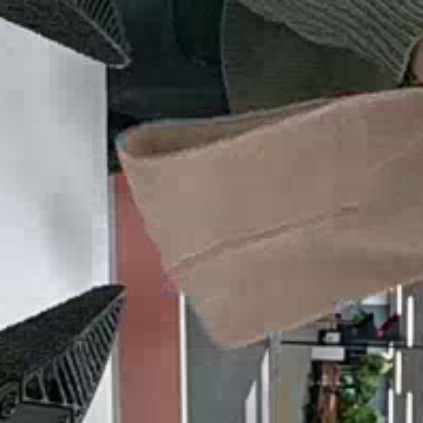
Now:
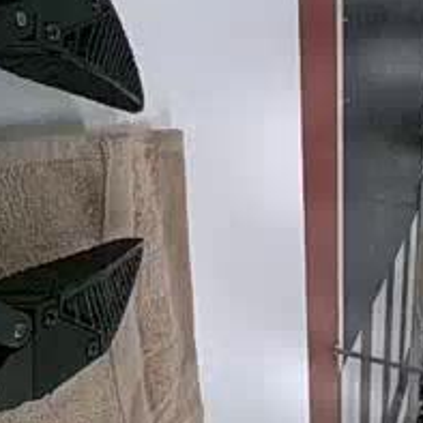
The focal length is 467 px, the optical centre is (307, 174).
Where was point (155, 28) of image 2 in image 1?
[7, 243]
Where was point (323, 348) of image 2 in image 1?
out of view
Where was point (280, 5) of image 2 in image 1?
[92, 211]
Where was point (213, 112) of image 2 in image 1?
[40, 286]
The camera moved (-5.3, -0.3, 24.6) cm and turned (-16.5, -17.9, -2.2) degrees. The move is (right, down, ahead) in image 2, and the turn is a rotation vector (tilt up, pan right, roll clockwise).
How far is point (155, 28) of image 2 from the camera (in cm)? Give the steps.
Same point in image 1: (7, 243)
Lens distortion: small
With the camera's turn undone = (7, 243) rotated by (16.5, 17.9, 2.2) degrees = (184, 99)
Parallax in y = 99 − 28 = 71 px
Pixels from centre = 99 − 174 = -75 px
Depth = (focal length × move down − pixels from centre × move ahead) / parallax = (467 × (-0.3) − (-75) × 24.6) / 71 = (-140.1 − (-1845)) / 71 = 1704.9 / 71 = 24.0 cm
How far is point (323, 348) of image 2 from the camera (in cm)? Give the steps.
Same point in image 1: out of view, so can't triangulate
Depth ≈ 334.1 cm
